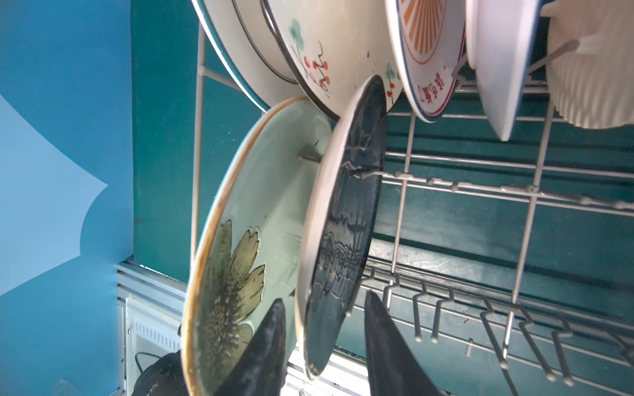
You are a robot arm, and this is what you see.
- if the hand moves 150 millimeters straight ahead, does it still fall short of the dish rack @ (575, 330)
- Nope
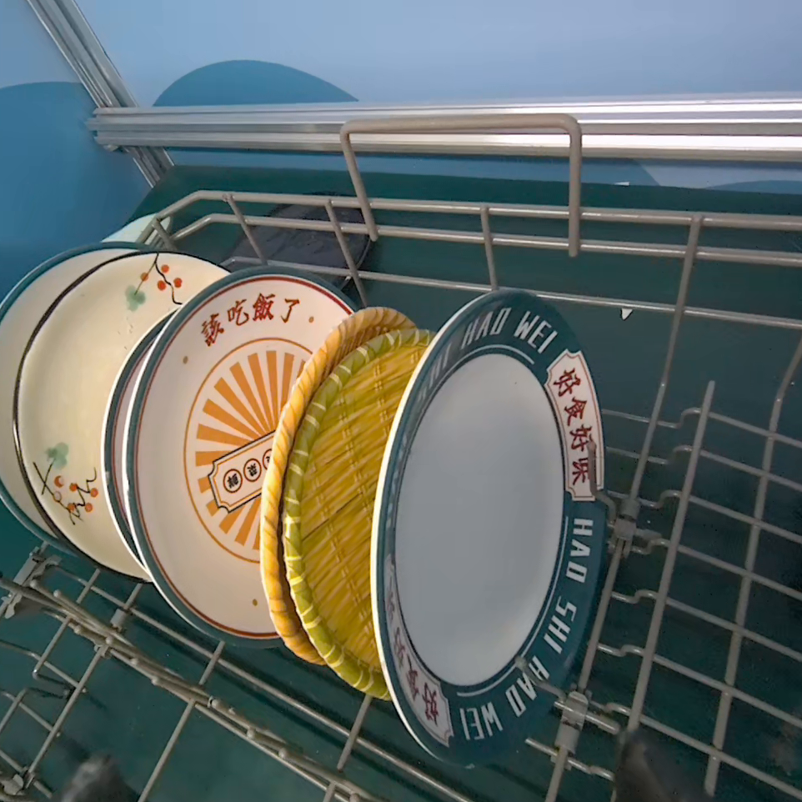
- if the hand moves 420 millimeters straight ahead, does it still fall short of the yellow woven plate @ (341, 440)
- Nope
